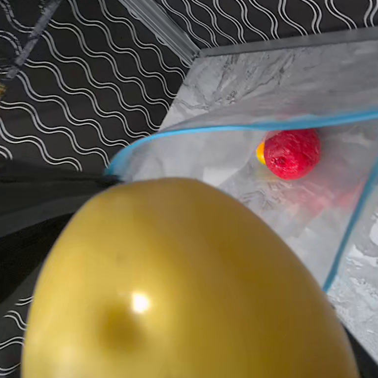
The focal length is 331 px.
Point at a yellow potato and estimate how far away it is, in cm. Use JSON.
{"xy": [188, 318], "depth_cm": 6.5}
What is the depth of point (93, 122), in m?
0.679
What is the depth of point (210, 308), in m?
0.065
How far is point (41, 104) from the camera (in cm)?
61.8
